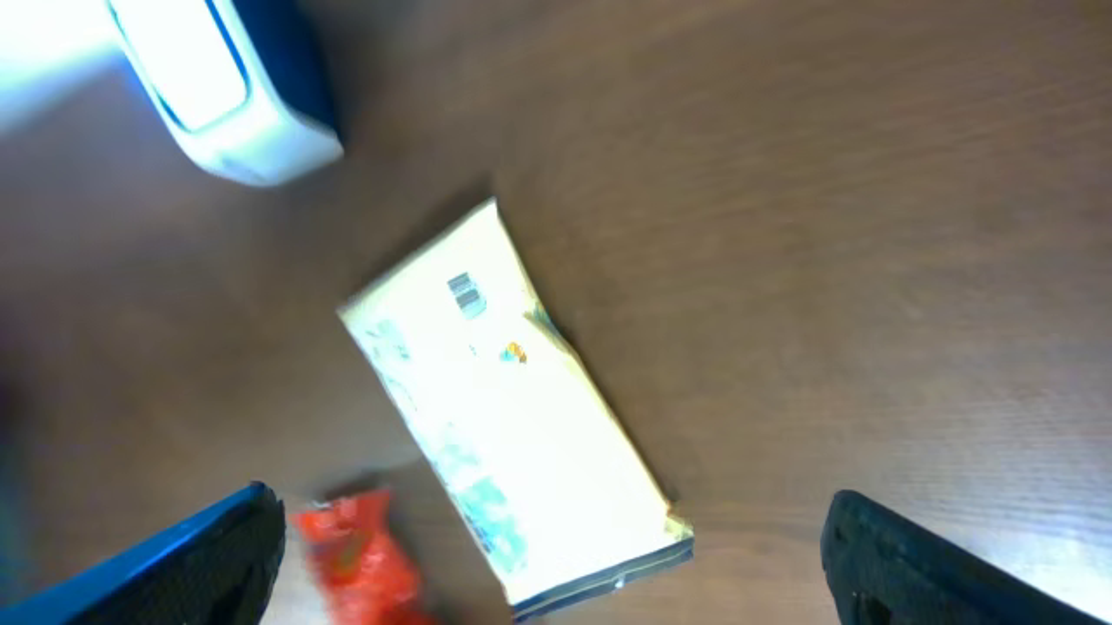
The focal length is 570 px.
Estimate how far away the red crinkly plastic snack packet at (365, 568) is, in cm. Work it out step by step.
Real size ~ 6.4 cm
Edges: (320, 584), (404, 555)
Apparent size = sqrt((404 - 320)**2 + (584 - 555)**2) = 89 px
Depth = focal length * real size / apparent size = 570 * 6.4 / 89 = 41.0 cm
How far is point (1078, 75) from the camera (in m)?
0.230
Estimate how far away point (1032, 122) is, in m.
0.237
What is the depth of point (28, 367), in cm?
58.6
